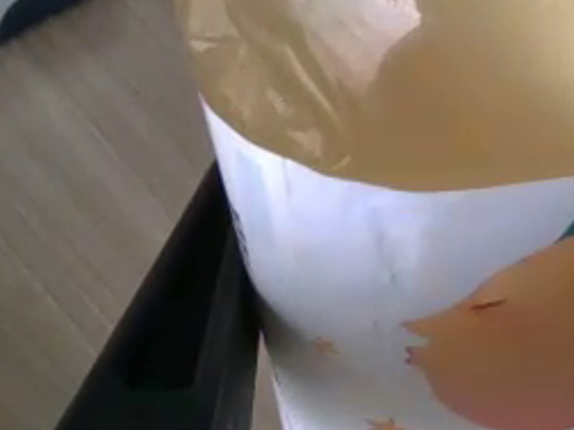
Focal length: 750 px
> Camera-wise, the surface at <251, 149> or the surface at <169, 119>, which is closer?
a. the surface at <169, 119>
b. the surface at <251, 149>
b.
> Camera-wise, the surface at <304, 244> or the surface at <94, 80>, which is closer?
a. the surface at <94, 80>
b. the surface at <304, 244>
b.
> Camera-wise, the surface at <176, 58> or the surface at <269, 80>, which is closer?
a. the surface at <269, 80>
b. the surface at <176, 58>
a.
> I'm checking: the surface at <17, 76> further than 40 inches from the camera?
a. Yes
b. No
b.
> distance the surface at <17, 76> and the surface at <251, 149>
a. 8.0 inches
b. 13.5 inches
c. 22.6 inches
b.
> How far does the surface at <169, 119> sit from the surface at <269, 80>?
a. 3.1 inches
b. 13.1 inches
c. 6.4 inches
d. 1.5 inches
b.
